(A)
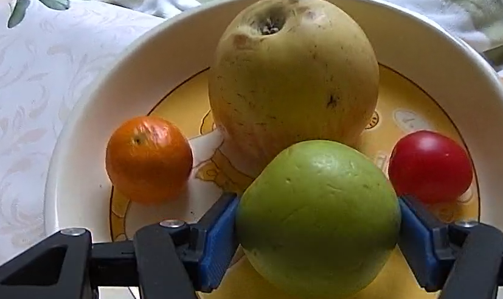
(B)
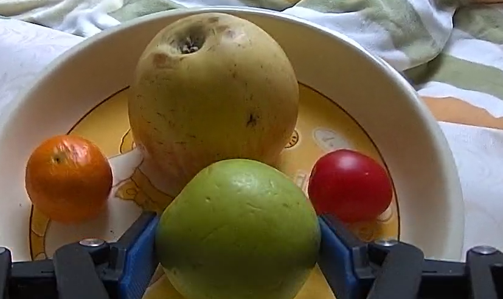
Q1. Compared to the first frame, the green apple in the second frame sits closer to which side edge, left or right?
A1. left

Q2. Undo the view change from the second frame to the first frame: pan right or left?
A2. right

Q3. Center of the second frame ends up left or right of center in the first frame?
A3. right

